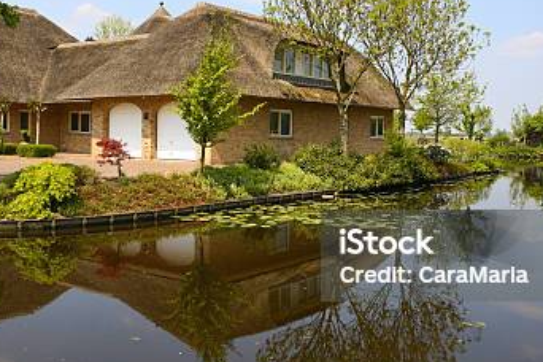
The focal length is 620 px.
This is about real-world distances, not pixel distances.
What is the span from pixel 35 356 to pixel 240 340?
2.39 meters

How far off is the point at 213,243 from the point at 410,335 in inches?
251

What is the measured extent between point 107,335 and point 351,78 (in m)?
28.0

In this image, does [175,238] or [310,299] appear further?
[175,238]

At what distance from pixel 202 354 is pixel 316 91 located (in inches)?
976

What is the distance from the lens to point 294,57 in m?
30.3

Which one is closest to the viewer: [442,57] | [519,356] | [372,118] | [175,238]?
[519,356]

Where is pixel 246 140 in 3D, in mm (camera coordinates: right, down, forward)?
(-1071, -1758, 26694)

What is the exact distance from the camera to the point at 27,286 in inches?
384

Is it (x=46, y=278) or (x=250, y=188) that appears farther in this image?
(x=250, y=188)

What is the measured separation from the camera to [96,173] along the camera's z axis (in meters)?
17.9

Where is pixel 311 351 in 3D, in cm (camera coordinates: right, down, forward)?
(46, 197, 737)

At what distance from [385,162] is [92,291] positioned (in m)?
19.5

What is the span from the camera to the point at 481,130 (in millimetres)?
61193

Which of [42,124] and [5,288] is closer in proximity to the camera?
[5,288]

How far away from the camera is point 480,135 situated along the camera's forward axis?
60.9 meters

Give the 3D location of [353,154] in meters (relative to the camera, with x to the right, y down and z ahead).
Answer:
(3.64, -1.19, 28.04)

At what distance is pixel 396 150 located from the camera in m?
29.4

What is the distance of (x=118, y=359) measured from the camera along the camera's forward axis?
272 inches

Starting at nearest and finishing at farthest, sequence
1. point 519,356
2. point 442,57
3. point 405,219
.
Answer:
point 519,356, point 405,219, point 442,57

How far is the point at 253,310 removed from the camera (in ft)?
29.3

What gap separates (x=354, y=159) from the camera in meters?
26.6

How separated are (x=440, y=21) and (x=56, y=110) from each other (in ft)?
66.6
